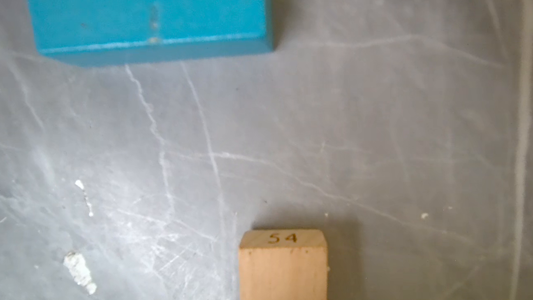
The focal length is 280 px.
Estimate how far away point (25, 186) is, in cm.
9.5
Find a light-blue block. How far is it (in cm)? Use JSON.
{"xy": [124, 2], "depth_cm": 6.9}
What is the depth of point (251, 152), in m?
0.088
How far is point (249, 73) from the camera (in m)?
0.084
